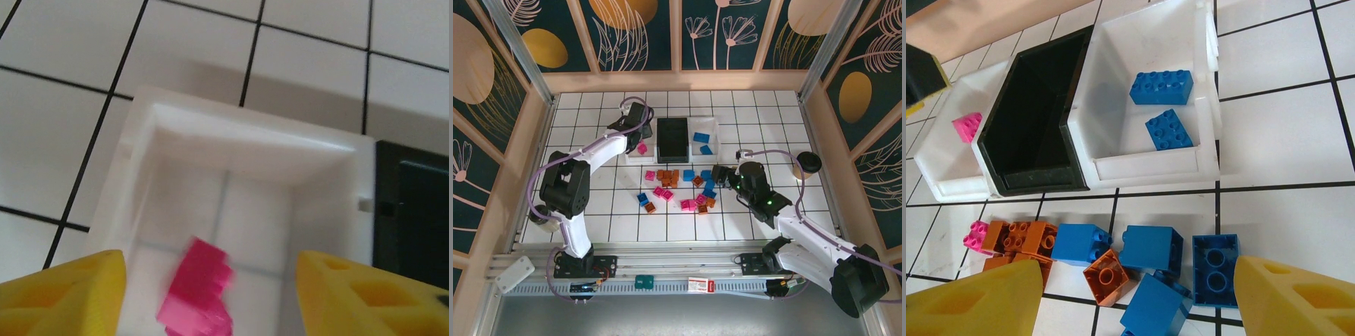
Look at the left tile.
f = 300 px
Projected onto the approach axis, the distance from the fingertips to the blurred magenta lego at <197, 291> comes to 46 millimetres.
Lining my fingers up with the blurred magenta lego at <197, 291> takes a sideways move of 6 millimetres left.
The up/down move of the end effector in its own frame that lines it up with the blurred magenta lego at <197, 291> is 68 millimetres down.
